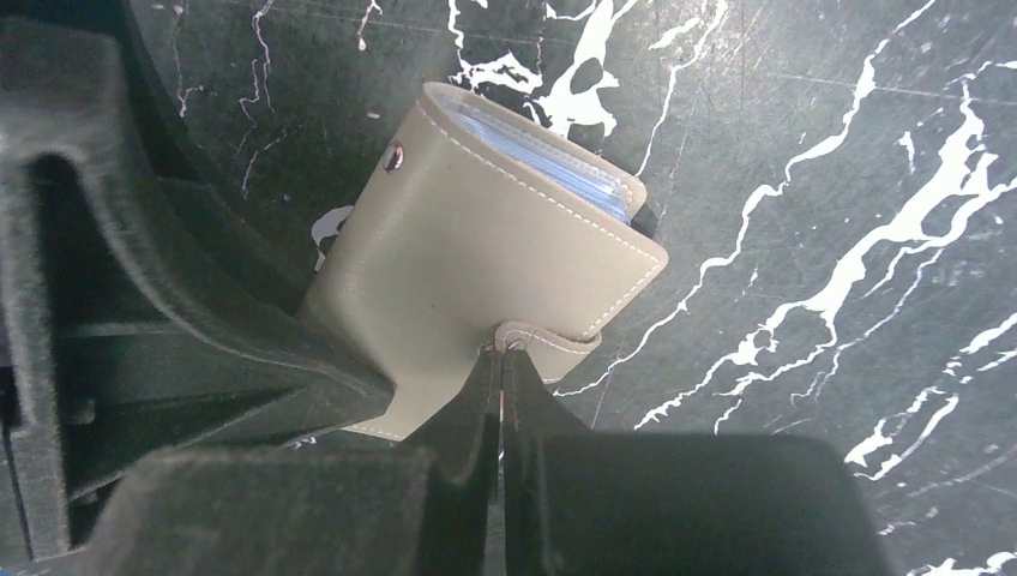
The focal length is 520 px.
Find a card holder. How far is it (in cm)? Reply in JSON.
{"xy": [488, 252], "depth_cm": 13.1}
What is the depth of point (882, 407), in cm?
17.7
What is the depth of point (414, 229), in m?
0.123
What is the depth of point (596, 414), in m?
0.190
